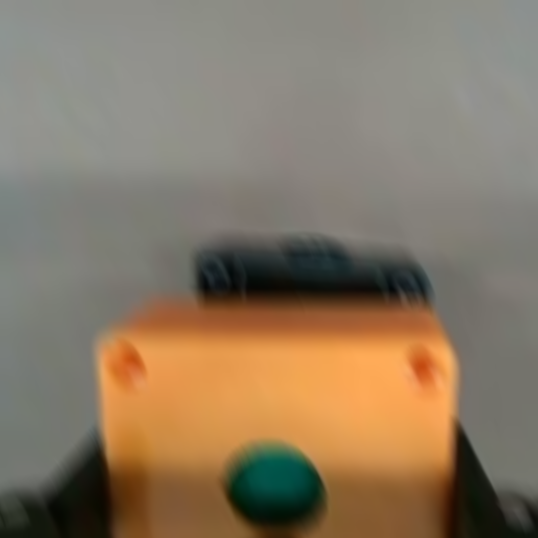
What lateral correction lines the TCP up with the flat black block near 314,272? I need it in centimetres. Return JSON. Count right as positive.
{"right_cm": 0.7}

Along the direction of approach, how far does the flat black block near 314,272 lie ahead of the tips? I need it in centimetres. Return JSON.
{"result_cm": 1.5}

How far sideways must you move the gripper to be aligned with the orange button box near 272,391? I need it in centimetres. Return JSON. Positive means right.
{"right_cm": -0.1}

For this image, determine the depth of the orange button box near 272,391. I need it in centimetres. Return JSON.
{"result_cm": 12.2}

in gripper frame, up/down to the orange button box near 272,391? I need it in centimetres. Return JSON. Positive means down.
{"down_cm": -2.5}

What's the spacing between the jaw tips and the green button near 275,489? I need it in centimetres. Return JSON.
{"result_cm": 3.0}

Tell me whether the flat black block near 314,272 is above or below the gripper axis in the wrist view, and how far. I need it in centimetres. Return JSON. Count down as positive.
{"down_cm": -4.4}

